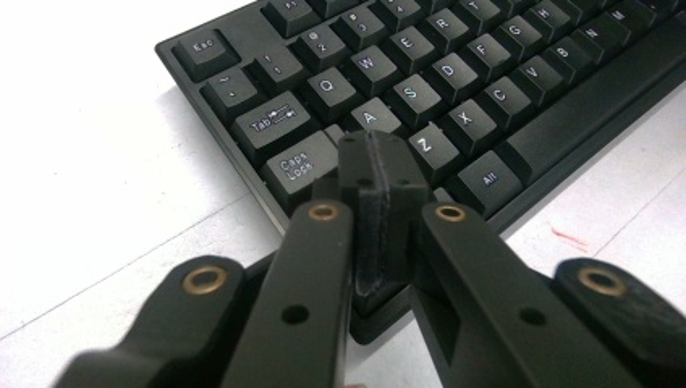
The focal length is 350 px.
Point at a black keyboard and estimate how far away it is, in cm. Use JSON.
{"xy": [508, 83], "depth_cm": 12.9}
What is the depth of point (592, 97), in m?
0.132
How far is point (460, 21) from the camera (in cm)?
13.9
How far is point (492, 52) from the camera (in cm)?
13.4
